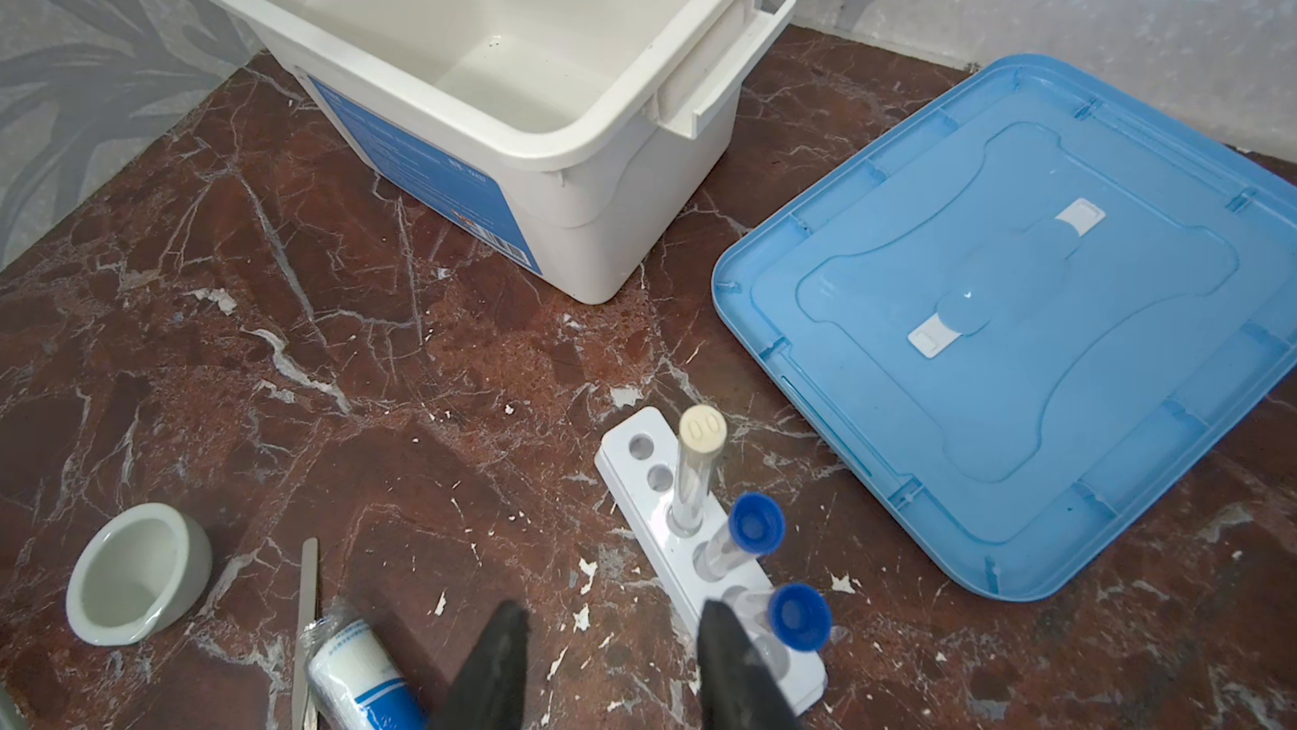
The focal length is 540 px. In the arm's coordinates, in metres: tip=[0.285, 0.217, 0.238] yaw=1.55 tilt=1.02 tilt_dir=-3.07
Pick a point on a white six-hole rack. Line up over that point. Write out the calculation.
White six-hole rack: pixel (625, 451)
Spot straight below the gripper: (663, 653)
Error right in the picture ≈ -0.013 m
Error up in the picture ≈ 0.087 m
Picture right, in the arm's axes = (cos(yaw), sin(yaw)) = (cos(1.55), sin(1.55)) = (0.021, 1.000)
Picture up, in the arm's axes = (-sin(yaw), cos(yaw)) = (-1.000, 0.021)
Move = error right × picture right + error up × picture up = -0.013 × (0.021, 1.000) + 0.087 × (-1.000, 0.021) = (-0.087, -0.011) m
Target = tip + move = (0.285, 0.217) + (-0.087, -0.011) = (0.198, 0.206) m
Length of the move = √((-0.087)² + (-0.011)²) = 0.088 m
Lined up before moving (within 0.02 m)? 0.088 ≥ 0.02, so no
